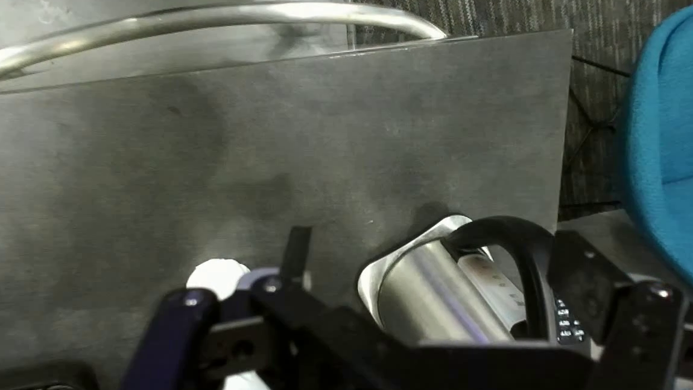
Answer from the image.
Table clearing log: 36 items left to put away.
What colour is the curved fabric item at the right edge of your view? Blue
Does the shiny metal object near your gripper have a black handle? Yes, it does
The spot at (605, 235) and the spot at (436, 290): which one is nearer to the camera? The spot at (436, 290) is the nearer one.
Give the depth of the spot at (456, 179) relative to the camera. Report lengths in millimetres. Maybe 519 mm.
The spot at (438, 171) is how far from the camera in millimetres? Maybe 509 mm.
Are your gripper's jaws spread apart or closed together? Spread apart
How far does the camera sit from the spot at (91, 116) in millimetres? The depth is 409 mm.
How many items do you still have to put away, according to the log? I still have 36 items left to put away.
